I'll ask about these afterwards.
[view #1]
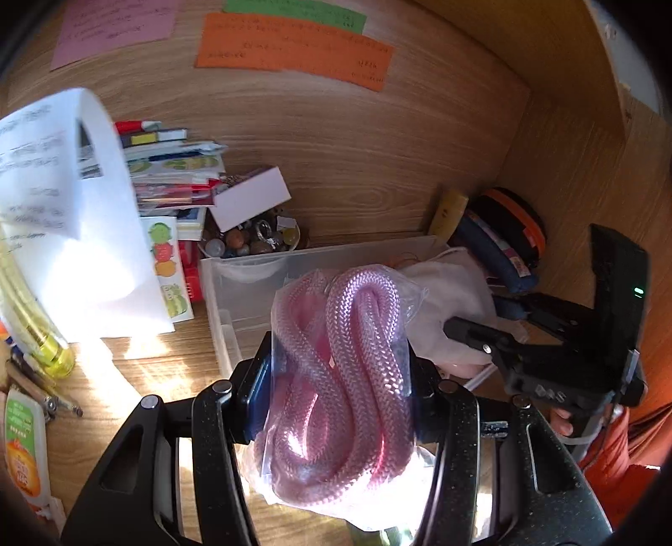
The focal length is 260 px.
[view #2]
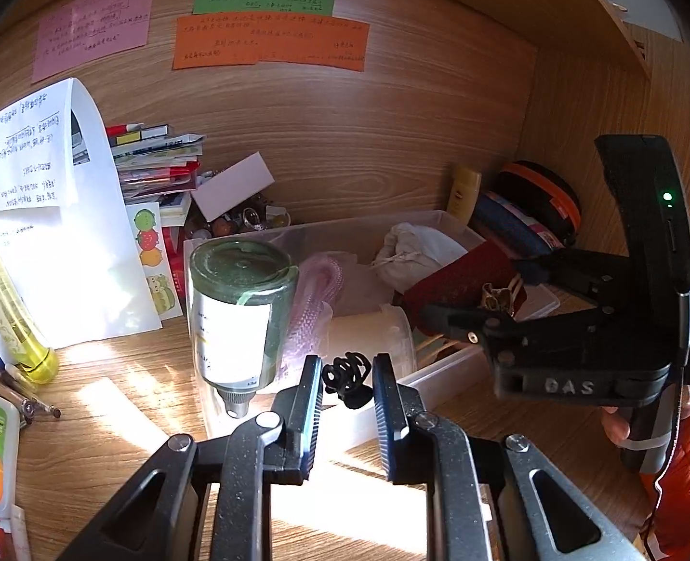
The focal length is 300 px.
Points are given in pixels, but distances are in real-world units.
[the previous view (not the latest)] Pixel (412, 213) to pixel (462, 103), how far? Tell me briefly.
Around 20.5 centimeters, point to point.
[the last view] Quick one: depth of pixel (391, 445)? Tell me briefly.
Estimated at 7.0 centimeters.
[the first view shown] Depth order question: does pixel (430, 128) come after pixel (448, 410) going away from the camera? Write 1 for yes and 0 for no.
1
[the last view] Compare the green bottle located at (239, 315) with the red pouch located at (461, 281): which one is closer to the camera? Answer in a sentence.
The nearer one is the green bottle.
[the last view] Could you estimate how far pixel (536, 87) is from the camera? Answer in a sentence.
The depth is 34.7 centimeters.
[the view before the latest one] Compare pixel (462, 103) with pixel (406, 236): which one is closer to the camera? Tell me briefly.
Pixel (462, 103), it seems.
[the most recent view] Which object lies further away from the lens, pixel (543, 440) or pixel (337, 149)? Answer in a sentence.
It's pixel (337, 149).
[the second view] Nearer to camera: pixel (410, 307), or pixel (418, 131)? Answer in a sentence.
I'd say pixel (410, 307).
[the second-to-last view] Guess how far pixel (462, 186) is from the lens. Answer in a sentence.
It's roughly 41.5 centimeters from the lens.
